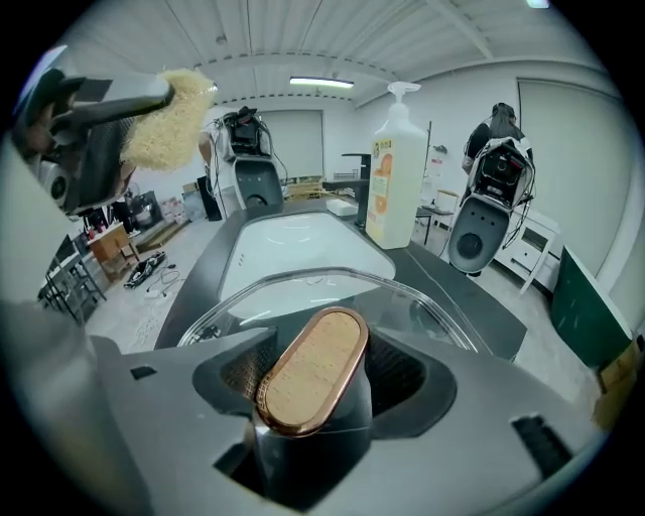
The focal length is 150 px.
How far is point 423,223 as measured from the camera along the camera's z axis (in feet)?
7.97

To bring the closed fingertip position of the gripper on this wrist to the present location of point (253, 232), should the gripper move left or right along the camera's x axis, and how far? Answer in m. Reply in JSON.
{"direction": "left", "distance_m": 0.202}

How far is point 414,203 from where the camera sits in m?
0.24

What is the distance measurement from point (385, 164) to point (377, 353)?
0.882 ft

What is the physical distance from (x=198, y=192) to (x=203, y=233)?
53.76 inches

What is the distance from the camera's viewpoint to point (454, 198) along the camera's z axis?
5.715ft

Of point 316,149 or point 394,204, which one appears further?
point 316,149

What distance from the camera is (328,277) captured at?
0.707 feet

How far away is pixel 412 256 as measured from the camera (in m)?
0.27

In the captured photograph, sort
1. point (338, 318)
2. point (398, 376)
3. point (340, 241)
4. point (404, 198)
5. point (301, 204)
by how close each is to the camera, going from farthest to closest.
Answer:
1. point (301, 204)
2. point (340, 241)
3. point (404, 198)
4. point (338, 318)
5. point (398, 376)

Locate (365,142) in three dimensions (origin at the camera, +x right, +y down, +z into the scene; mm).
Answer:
(1260, -3277, 3774)

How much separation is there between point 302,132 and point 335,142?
3.365ft

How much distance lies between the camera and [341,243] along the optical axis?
13.56 inches

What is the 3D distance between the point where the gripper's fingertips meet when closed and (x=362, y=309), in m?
0.09

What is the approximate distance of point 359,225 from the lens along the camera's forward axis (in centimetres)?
40.2

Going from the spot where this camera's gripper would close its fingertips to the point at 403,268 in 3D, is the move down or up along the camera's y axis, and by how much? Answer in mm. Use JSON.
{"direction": "up", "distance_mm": 29}

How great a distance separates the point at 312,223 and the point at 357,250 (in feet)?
0.70

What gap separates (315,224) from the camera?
463 mm

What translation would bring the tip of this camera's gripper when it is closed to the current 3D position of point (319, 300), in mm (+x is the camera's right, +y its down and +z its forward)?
(4, 6, 84)

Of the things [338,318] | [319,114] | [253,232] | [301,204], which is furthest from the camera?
[319,114]

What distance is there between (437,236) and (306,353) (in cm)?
280.9

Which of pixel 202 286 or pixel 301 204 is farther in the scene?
pixel 301 204

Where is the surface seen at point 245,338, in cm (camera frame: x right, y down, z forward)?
(-4.6, 5.0, 8.0)

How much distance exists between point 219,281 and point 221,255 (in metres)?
0.10

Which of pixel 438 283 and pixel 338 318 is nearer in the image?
pixel 338 318

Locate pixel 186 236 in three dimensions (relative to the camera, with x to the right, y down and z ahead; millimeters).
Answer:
(-2806, -381, 2537)

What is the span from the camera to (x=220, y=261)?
0.29 metres
